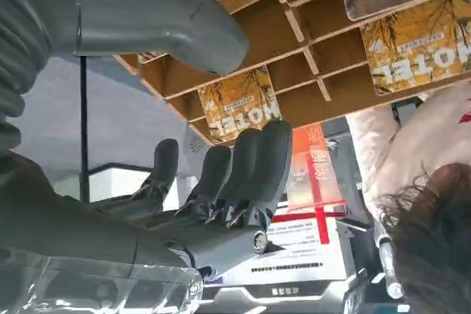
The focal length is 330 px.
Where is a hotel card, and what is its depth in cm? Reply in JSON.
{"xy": [239, 103], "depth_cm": 22.7}
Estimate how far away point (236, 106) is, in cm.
22.8
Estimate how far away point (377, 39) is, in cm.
18.9
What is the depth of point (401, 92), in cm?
20.5
